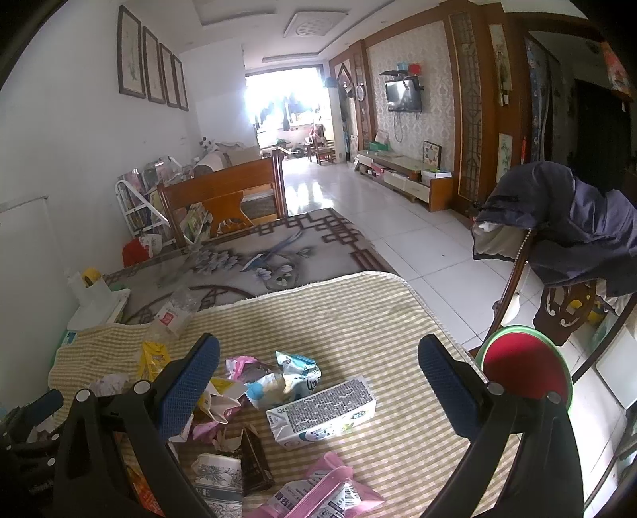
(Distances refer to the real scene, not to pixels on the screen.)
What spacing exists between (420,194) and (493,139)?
42.20 inches

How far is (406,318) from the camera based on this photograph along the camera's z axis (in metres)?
0.36

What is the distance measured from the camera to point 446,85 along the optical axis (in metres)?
1.80

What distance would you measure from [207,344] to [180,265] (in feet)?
2.02

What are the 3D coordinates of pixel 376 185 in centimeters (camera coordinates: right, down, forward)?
(80.9, -115.8, 325.3)

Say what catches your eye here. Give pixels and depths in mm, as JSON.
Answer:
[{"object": "milk carton", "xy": [322, 410], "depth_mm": 217}]

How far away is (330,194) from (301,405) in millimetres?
3173

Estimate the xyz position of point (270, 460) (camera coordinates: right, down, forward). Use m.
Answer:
(-0.056, 0.220, 0.213)

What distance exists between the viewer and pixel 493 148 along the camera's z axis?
5.345 ft

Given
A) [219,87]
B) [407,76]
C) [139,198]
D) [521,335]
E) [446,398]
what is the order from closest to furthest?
[446,398]
[521,335]
[139,198]
[407,76]
[219,87]

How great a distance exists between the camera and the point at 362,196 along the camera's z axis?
9.758ft

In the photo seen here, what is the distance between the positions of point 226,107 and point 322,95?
2454mm

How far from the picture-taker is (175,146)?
181.3 centimetres

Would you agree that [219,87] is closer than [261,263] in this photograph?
No

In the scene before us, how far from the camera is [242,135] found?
10.279 ft

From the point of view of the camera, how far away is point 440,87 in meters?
1.89

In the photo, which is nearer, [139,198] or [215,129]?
[139,198]

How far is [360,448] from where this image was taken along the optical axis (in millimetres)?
217
